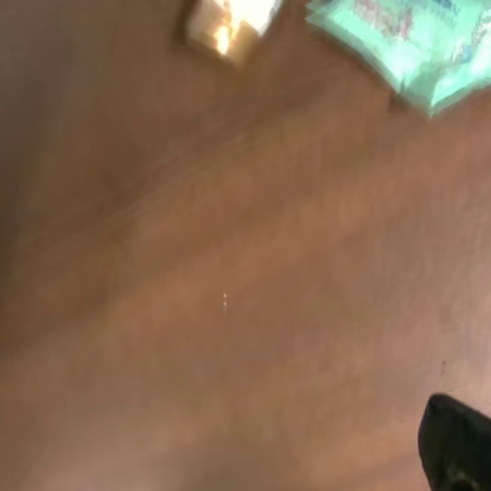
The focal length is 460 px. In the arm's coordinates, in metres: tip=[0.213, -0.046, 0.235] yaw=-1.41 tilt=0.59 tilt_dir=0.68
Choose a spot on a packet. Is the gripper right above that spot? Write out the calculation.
Packet: at (441, 47)
Spot straight below the gripper: (295, 326)
Offset right in the picture ≈ 0.097 m
Offset up in the picture ≈ 0.189 m
Picture right, in the arm's axes = (cos(yaw), sin(yaw)) = (cos(-1.41), sin(-1.41)) = (0.160, -0.987)
Picture up, in the arm's axes = (-sin(yaw), cos(yaw)) = (0.987, 0.160)
Move = offset right × picture right + offset up × picture up = 0.097 × (0.160, -0.987) + 0.189 × (0.987, 0.160) = (0.202, -0.065) m
New position = tip + move = (0.213, -0.046) + (0.202, -0.065) = (0.415, -0.111) m
Distance to move = √(0.202² + (-0.065)²) = 0.212 m
Lined up (within 0.02 m)? 0.212 ≥ 0.02, so no
